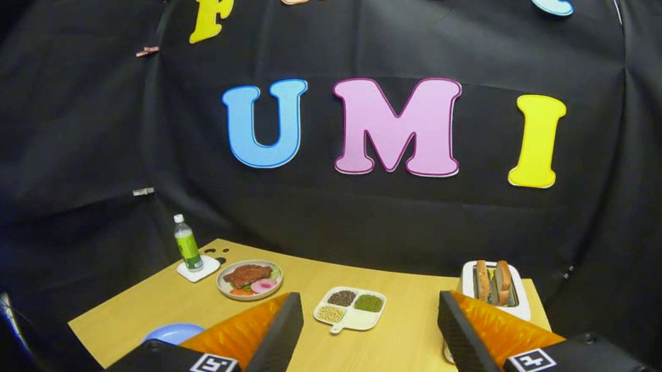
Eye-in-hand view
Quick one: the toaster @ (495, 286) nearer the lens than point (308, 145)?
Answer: yes
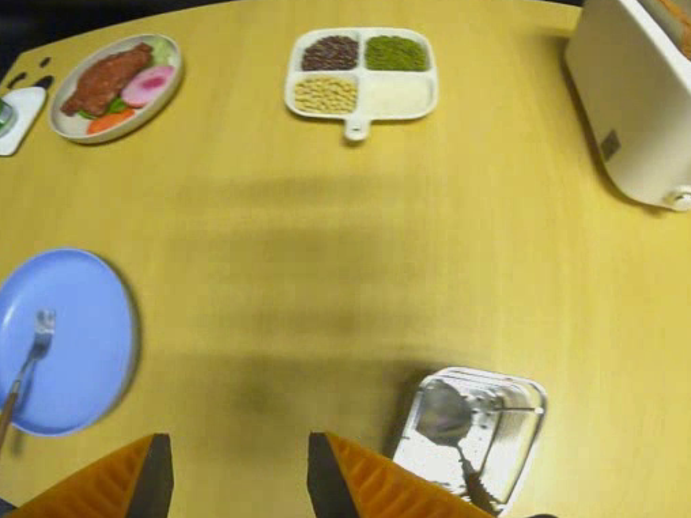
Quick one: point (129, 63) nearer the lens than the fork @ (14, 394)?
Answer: no
